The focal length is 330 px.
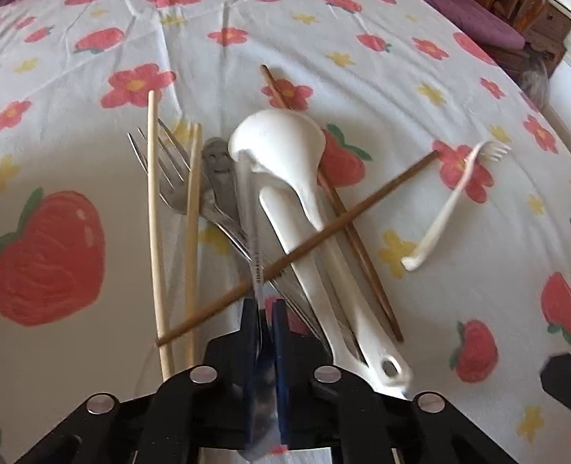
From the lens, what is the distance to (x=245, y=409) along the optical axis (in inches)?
2.80

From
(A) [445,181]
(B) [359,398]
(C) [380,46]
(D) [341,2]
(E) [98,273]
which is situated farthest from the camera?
(D) [341,2]

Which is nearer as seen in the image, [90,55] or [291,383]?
[291,383]

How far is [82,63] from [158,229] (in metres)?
0.186

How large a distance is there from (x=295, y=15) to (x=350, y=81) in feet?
0.397

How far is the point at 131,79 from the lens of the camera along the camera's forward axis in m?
0.207

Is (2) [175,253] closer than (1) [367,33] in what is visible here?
Yes

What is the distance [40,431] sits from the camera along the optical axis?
0.097 meters

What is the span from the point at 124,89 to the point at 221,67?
74mm

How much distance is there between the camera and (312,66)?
0.785 feet

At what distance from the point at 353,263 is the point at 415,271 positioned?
1.38 inches

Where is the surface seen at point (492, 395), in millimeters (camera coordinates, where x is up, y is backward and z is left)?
(-87, -137, -112)

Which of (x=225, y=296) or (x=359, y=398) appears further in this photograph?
(x=225, y=296)

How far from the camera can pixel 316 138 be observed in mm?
172

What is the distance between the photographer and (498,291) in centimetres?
16.7

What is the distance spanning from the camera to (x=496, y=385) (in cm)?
13.9

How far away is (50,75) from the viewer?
0.203 meters

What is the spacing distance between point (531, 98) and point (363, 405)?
5.702 ft

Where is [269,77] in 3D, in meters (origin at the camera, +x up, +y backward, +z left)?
(0.111, -0.221, 0.011)

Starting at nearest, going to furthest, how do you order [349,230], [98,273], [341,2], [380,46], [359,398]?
[359,398] < [98,273] < [349,230] < [380,46] < [341,2]

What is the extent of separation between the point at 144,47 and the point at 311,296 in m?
0.238

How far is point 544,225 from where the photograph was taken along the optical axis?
0.661ft

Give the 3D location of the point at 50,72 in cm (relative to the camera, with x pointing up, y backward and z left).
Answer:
(13.6, -20.5, 19.7)
